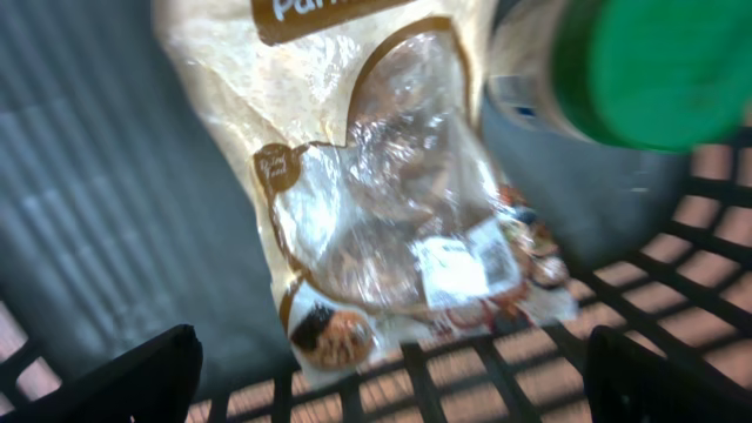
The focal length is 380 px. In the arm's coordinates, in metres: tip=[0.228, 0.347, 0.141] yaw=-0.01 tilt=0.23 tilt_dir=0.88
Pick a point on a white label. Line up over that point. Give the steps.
White label: at (455, 283)
Going straight down, the gripper lands at: (346, 225)
Gap right in the picture ≈ 0.051 m
Gap up in the picture ≈ -0.026 m
Picture right, in the arm's axes = (cos(yaw), sin(yaw)) = (cos(-0.01), sin(-0.01)) = (1.000, -0.010)
Picture up, in the arm's axes = (-sin(yaw), cos(yaw)) = (0.010, 1.000)
Move = gap right × picture right + gap up × picture up = 0.051 × (1.000, -0.010) + (-0.026) × (0.010, 1.000) = (0.051, -0.027) m
New position = tip + move = (0.228, 0.347) + (0.051, -0.027) = (0.279, 0.320) m
Length of the move = √(0.051² + (-0.027)²) = 0.058 m
Lined up to begin with (within 0.02 m)? 0.058 ≥ 0.02, so no
